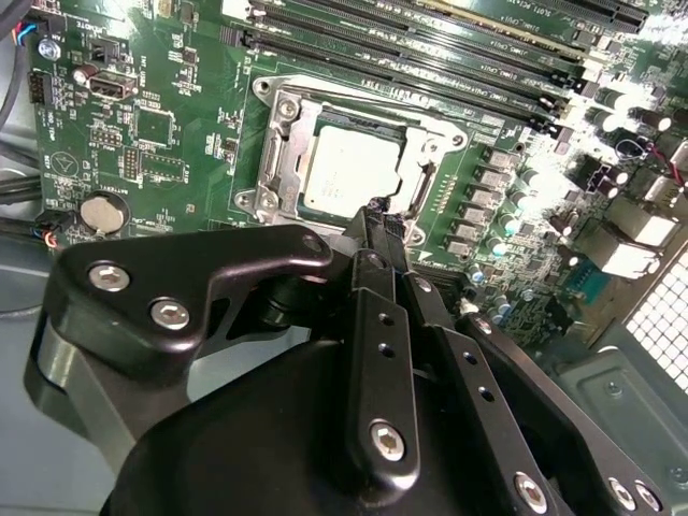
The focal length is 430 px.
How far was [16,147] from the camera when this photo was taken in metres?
0.210

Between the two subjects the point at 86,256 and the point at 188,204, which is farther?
the point at 188,204

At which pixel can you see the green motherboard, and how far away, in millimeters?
[162, 141], 198 millimeters

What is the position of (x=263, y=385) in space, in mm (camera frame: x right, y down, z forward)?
(-13, 22, 73)

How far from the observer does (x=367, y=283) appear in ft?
0.359

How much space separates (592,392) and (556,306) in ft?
0.195

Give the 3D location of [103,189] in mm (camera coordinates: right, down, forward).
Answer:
(-118, -33, 208)

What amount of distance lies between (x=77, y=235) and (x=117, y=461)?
7.61 inches

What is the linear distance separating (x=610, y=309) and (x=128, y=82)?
0.886 ft

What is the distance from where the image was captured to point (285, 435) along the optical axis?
6.5 centimetres

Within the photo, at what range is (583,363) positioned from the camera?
0.230 meters

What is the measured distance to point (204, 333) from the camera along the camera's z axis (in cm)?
7.3

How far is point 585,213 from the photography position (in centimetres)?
23.2

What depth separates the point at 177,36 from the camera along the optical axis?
17.5cm

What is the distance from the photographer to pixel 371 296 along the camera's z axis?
0.327ft

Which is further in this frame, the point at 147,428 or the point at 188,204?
the point at 188,204

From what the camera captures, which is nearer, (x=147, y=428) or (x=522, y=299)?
(x=147, y=428)

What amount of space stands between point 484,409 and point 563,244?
0.195m
